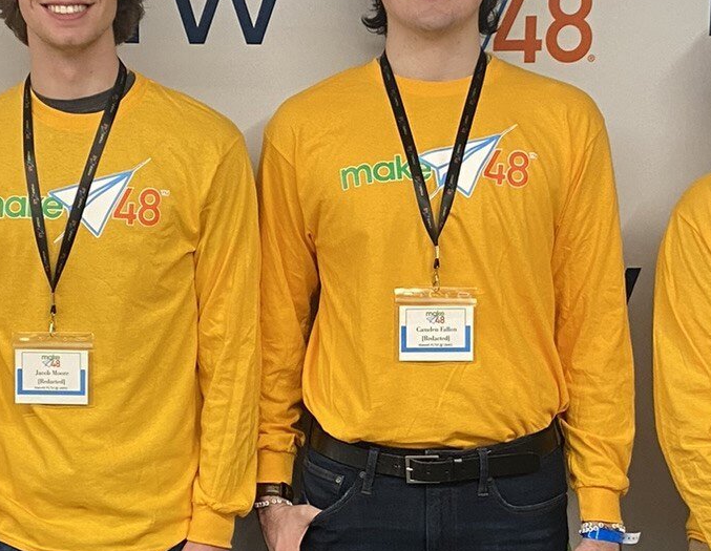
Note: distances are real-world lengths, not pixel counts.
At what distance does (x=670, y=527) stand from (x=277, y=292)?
1028mm

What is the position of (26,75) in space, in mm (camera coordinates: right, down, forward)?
(-684, -416, 2531)

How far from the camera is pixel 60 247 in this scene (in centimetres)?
206

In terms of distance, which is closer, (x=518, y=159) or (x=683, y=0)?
(x=518, y=159)

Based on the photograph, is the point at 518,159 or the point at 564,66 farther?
the point at 564,66

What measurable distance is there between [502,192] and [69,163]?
752mm

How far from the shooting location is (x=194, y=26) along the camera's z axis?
254 centimetres

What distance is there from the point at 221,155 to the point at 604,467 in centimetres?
88

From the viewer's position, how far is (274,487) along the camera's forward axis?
2205 millimetres

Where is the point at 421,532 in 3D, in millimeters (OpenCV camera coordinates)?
(114, 442, 2070)

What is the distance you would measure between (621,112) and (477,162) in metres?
0.56

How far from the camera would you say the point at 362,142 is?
2.19 metres

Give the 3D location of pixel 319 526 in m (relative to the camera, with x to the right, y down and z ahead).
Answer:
(-0.06, 0.44, 2.12)

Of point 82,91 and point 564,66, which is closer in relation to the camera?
point 82,91

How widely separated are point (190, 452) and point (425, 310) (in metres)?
0.48

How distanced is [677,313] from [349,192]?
0.63m

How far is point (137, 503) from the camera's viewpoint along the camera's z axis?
204 centimetres

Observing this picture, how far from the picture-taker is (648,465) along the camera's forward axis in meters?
2.59

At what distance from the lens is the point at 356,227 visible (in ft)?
7.02

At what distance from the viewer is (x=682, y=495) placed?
88.9 inches

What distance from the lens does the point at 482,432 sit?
6.87ft
